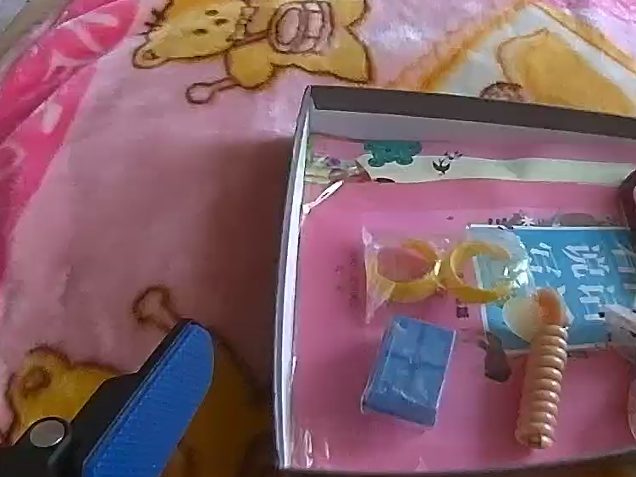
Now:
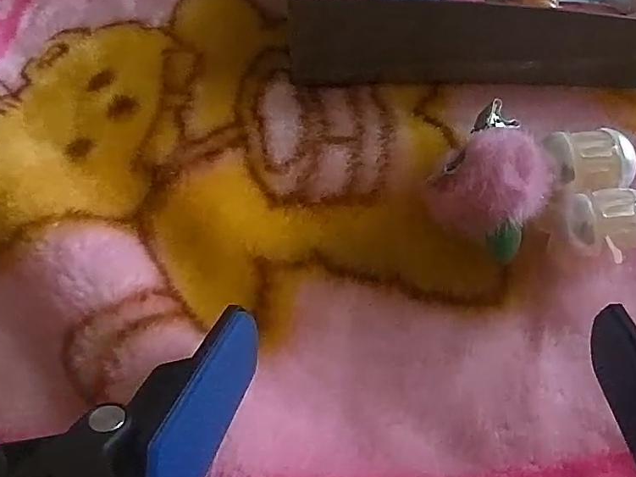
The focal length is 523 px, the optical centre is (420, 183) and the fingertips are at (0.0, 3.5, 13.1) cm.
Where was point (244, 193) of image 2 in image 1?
out of view
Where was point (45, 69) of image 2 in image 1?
[30, 403]
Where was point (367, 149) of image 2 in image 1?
out of view
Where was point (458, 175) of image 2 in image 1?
out of view
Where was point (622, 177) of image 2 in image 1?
out of view
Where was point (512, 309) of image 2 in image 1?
out of view
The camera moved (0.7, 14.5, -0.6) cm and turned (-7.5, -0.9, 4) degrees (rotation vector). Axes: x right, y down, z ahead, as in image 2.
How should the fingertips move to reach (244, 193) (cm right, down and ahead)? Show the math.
In image 1: out of view, so can't triangulate
Depth by eye ~ 15.9 cm
Right of the camera ~ -5.6 cm
Down from the camera ~ 0.3 cm
Offset = (right, down, depth) - fingertips = (-5.6, 0.3, 15.9) - (0.0, 3.5, 13.1) = (-5.6, -3.2, 2.8) cm
Between the fingers? no
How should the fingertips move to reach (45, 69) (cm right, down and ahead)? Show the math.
In image 1: (30, 403)
Lens distortion: too large to triangulate
Depth by eye ~ 19.6 cm
Right of the camera ~ -17.7 cm
Down from the camera ~ -5.4 cm
Offset = (right, down, depth) - fingertips = (-17.7, -5.4, 19.6) - (0.0, 3.5, 13.1) = (-17.7, -8.9, 6.5) cm
Between the fingers? no
